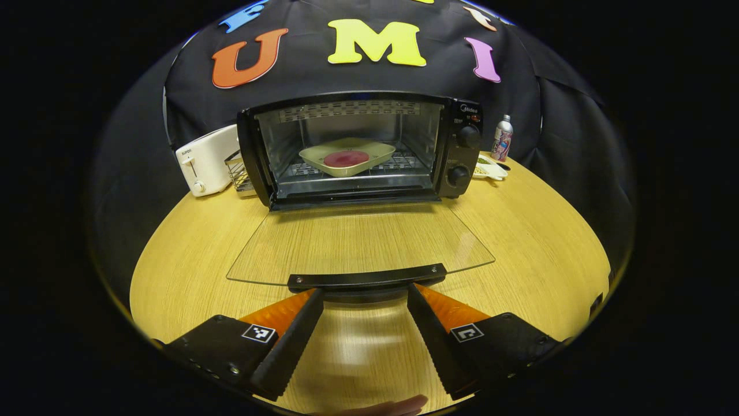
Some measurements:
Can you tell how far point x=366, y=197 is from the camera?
Around 27.4 cm.
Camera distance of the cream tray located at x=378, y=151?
Around 31.0 cm.
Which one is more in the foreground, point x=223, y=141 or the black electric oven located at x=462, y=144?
The black electric oven located at x=462, y=144.
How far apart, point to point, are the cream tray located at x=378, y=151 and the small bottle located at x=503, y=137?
Around 42.9 cm.
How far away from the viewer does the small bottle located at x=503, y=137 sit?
Around 40.7 cm.
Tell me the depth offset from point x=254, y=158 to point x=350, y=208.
Around 8.3 cm.
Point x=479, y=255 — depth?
Around 20.5 cm.
